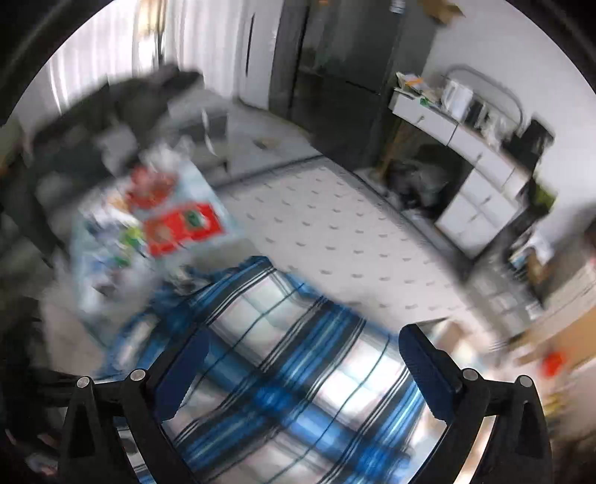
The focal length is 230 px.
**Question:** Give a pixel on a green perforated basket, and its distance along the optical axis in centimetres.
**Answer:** Not in the image

**Question:** Which is nearer in depth, pixel [180, 251] or pixel [197, 102]?
**Answer:** Pixel [180, 251]

**Question:** Does this frame include the red packet? Yes or no?
**Answer:** Yes

**Question:** Point to the white dotted rug.
**Answer:** [336, 231]

